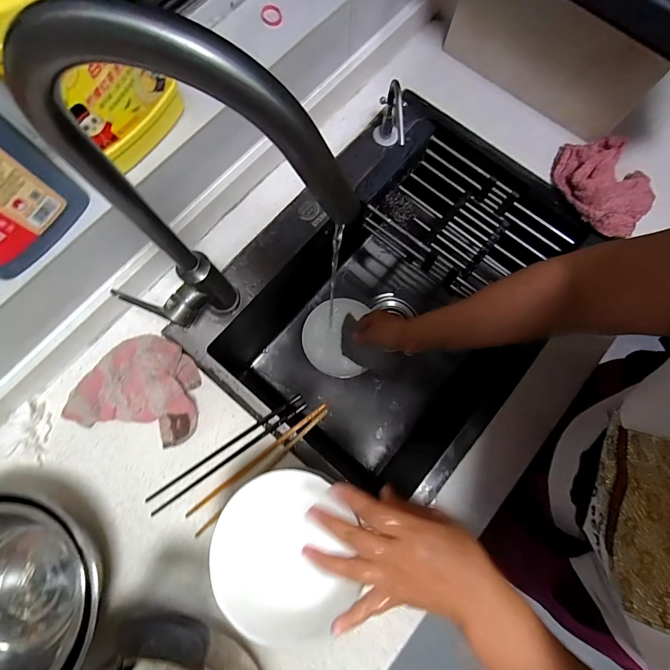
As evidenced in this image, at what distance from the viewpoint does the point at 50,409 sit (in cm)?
49.1

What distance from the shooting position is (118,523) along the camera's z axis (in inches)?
17.87

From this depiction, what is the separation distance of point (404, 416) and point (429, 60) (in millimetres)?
619

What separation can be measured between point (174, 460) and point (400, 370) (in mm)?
424

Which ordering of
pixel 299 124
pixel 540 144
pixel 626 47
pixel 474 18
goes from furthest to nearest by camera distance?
pixel 540 144 → pixel 474 18 → pixel 626 47 → pixel 299 124

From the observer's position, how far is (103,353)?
513 mm

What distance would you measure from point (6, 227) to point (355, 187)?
17.06 inches

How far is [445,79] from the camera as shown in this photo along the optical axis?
60.0 centimetres

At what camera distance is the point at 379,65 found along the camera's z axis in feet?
1.894

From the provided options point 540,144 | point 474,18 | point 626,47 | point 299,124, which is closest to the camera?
point 299,124

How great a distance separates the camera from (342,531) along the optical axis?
0.299m

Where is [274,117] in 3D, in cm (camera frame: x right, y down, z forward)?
(-2.9, -10.4, 17.1)

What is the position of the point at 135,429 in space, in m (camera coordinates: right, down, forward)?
(-0.270, 0.128, 0.485)

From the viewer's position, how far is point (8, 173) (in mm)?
324

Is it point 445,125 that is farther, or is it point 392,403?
point 392,403

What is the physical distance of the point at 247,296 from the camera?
53.8 centimetres

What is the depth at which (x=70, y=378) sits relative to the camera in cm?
50.3

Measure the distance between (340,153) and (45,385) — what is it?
555mm

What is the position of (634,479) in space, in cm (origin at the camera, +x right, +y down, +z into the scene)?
(21.1, 10.2, 25.3)

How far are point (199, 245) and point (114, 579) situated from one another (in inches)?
17.64

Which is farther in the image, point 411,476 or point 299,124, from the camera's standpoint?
point 411,476

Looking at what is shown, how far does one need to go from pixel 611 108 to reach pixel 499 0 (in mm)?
216
